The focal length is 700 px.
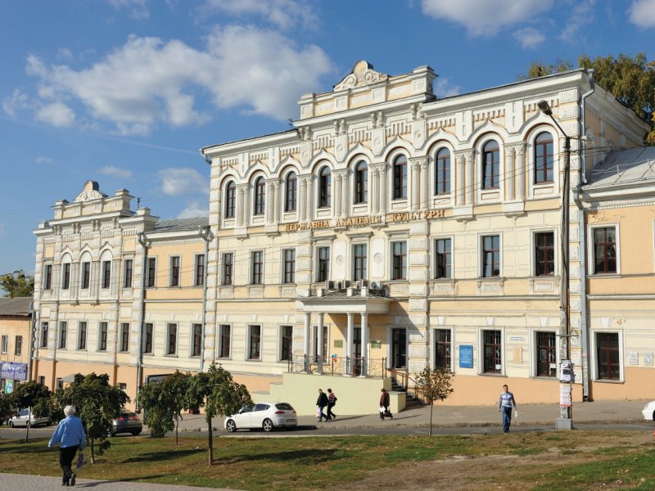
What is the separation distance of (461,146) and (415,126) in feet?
8.76

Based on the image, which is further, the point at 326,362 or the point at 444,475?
the point at 326,362

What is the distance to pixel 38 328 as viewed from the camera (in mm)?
51426

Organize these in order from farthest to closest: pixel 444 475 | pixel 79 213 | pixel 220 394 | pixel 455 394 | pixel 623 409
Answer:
pixel 79 213, pixel 455 394, pixel 623 409, pixel 220 394, pixel 444 475

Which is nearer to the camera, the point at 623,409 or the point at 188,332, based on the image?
the point at 623,409

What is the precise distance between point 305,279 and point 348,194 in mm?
4937

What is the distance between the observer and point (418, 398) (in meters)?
31.0

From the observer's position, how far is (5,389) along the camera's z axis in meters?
52.5

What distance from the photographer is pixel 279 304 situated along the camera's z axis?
122ft

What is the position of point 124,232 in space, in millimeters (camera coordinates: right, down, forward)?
(-13273, -833, 46135)

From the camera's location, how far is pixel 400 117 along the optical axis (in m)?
33.2

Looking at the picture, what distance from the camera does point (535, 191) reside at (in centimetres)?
2879

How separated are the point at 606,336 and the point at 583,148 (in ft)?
24.6

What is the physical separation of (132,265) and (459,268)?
77.8ft

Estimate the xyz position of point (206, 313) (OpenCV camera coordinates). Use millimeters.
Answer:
(-6938, 3930, 40374)

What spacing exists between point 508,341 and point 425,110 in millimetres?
11064

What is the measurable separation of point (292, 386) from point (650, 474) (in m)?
23.3

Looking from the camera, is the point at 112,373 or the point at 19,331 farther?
the point at 19,331

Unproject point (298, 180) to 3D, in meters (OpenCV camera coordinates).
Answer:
(-1.53, -3.43, 36.92)

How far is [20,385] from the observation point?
102ft

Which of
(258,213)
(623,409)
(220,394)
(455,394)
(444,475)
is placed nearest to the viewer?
(444,475)

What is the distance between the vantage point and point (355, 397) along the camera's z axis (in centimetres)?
3132

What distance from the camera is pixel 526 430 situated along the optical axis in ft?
72.2
